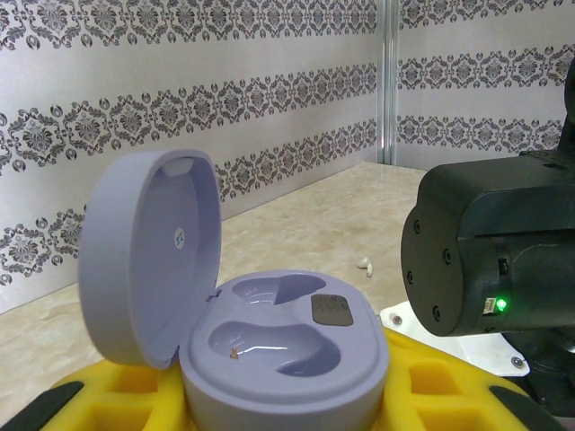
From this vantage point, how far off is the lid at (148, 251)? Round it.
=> The depth is 7 cm.
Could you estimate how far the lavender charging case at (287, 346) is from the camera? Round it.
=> About 7 cm from the camera.
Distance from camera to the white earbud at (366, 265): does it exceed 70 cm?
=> No.
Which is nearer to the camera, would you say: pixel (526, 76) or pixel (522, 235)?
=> Pixel (522, 235) sits closer.
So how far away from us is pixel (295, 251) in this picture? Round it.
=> About 52 cm from the camera.
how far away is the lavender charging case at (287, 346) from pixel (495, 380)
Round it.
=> About 4 cm.
